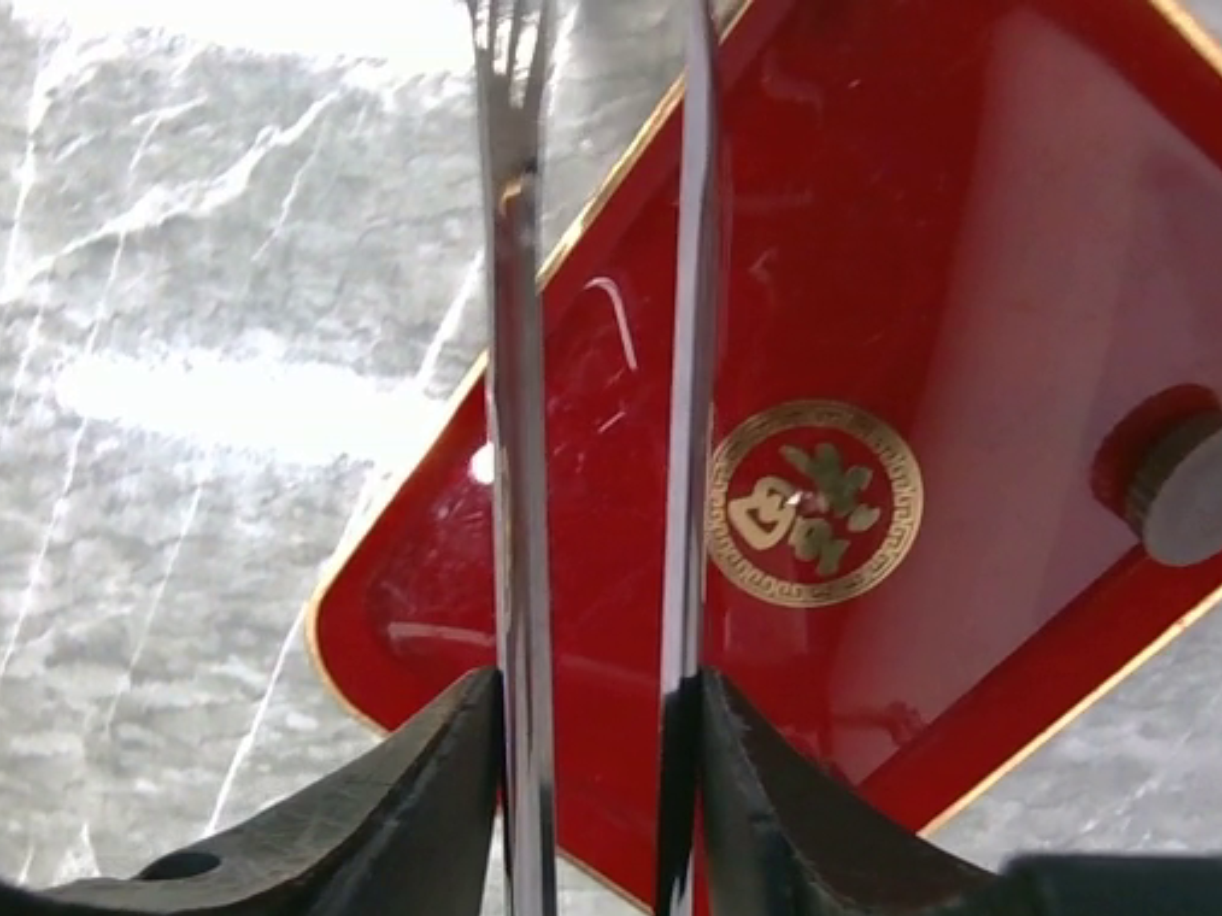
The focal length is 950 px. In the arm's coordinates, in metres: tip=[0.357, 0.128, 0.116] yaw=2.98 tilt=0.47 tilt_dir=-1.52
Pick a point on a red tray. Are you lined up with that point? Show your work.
Red tray: pixel (1047, 268)
Spot straight below the gripper: (657, 488)
Error right in the image ≈ 0.087 m
Error up in the image ≈ 0.054 m
Image right, in the arm's axes = (cos(yaw), sin(yaw)) = (cos(2.98), sin(2.98)) = (-0.987, 0.161)
Image up, in the arm's axes = (-sin(yaw), cos(yaw)) = (-0.161, -0.987)
Move = error right · image right + error up · image up = 0.087 · (-0.987, 0.161) + 0.054 · (-0.161, -0.987) = (-0.095, -0.039) m
New position = tip + move = (0.357, 0.128) + (-0.095, -0.039) = (0.262, 0.089) m
Length of the move = √((-0.095)² + (-0.039)²) = 0.103 m
Lined up (within 0.02 m)? 0.103 ≥ 0.02, so no
